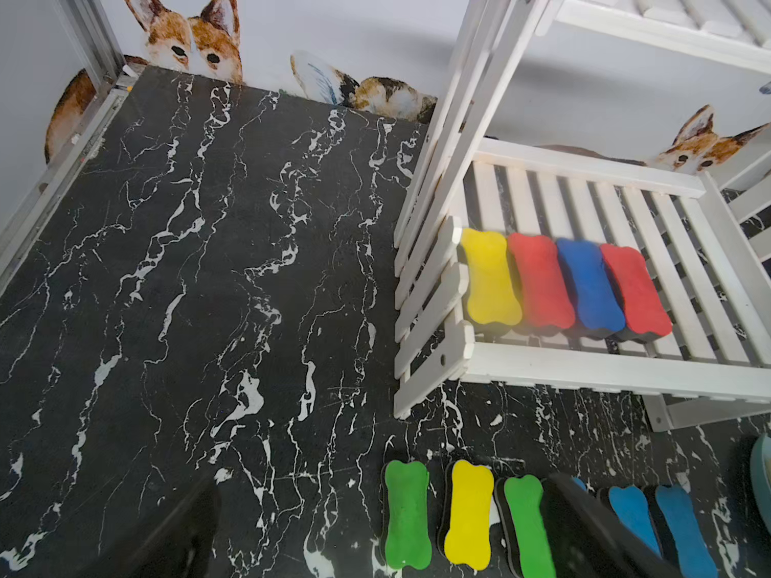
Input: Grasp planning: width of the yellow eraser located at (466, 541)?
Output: roughly 1.4 inches
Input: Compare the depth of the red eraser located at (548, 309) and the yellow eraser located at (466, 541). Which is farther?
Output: the yellow eraser
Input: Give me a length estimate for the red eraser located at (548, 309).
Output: roughly 2.5 inches
